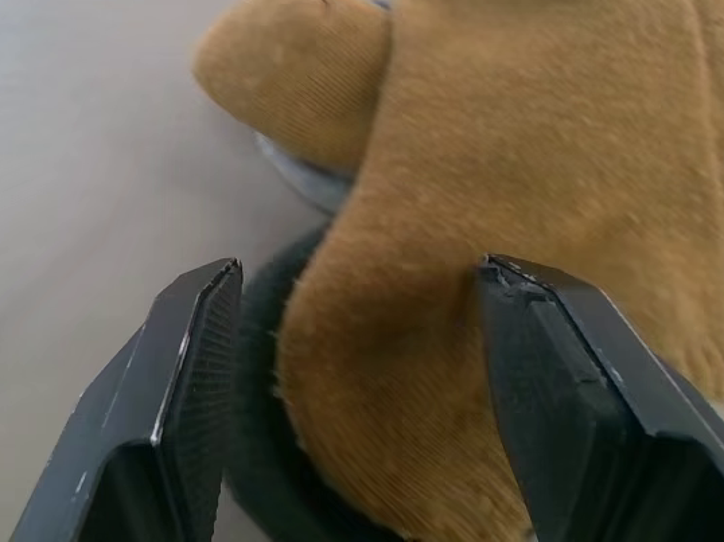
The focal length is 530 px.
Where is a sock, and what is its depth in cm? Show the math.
Location: (541, 125)
Opposite edges: (323, 243), (721, 195)
Size in pixels = √((721 - 323)² + (243 - 195)²) = 401 px
Real size ≈ 8.2 cm
Distance = focal length · real size / size in pixels = 530 · 8.2 / 401 = 10.8 cm
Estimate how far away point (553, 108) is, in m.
0.108
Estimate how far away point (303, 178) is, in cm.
15.6
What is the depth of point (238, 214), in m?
0.148
